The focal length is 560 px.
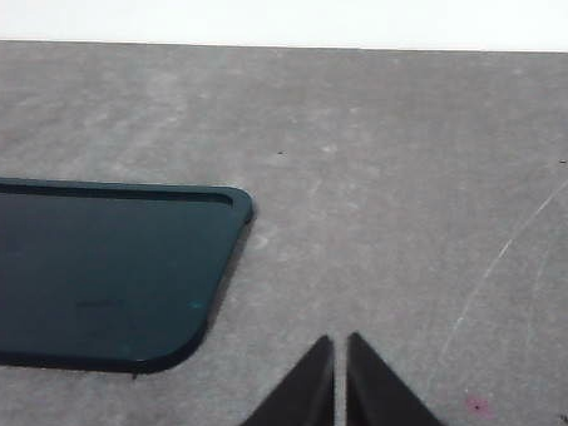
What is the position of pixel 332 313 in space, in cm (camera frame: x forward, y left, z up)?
(29.9, -2.6, -5.4)

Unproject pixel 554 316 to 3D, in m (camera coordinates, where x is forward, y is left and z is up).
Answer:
(0.286, -0.142, -0.054)

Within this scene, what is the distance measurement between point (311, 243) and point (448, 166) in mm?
145

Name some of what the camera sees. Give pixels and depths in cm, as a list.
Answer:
- black tray [64, 277]: 33.6 cm

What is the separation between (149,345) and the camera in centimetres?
28.3

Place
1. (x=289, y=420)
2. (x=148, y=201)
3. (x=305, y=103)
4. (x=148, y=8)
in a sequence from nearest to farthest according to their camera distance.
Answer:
(x=289, y=420), (x=148, y=201), (x=305, y=103), (x=148, y=8)

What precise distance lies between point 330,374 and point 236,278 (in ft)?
0.751

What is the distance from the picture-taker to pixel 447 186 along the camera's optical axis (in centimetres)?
40.5

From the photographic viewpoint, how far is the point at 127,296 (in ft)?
1.042

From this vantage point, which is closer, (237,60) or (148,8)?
(237,60)

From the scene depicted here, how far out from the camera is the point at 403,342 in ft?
0.914

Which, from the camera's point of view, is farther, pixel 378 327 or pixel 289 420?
pixel 378 327

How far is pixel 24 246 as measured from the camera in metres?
0.365

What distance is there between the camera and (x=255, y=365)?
273mm

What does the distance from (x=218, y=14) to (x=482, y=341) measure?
55.0cm

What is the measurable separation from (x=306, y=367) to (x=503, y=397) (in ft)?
0.586

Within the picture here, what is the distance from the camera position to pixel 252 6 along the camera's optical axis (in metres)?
0.685

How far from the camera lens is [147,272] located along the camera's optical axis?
1.097 feet
